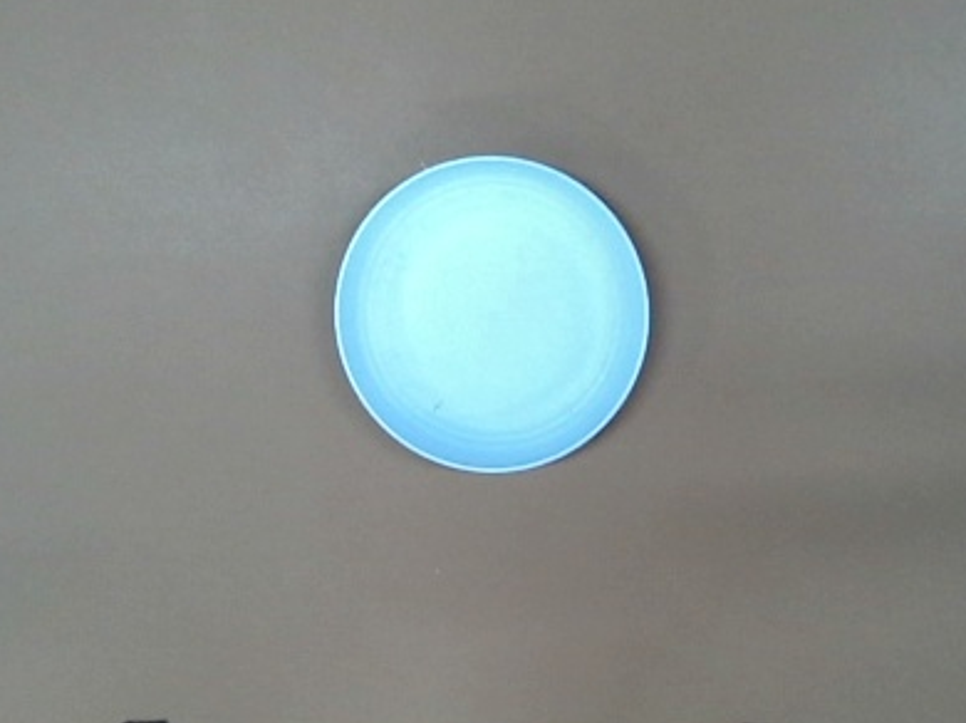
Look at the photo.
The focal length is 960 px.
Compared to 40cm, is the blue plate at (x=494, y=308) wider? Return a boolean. False
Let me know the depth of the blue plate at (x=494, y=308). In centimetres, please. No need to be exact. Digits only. 62
